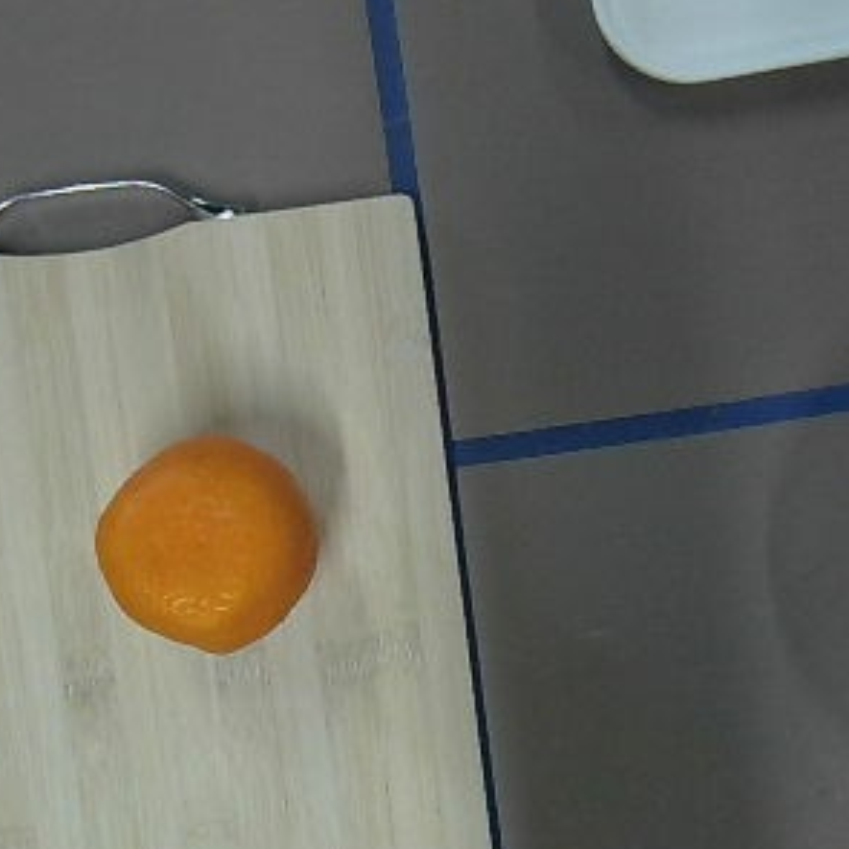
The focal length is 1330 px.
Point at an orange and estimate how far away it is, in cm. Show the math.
Location: (205, 539)
Endpoints: (136, 618), (287, 468)
Size in pixels = sqrt((287 - 136)^2 + (618 - 468)^2) = 213 px
Actual size ≈ 7.1 cm
Depth = focal length * actual size / size in pixels = 1330 * 7.1 / 213 = 44.3 cm
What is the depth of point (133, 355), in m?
0.485
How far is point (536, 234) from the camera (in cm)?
48.1
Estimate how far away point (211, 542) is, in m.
0.430
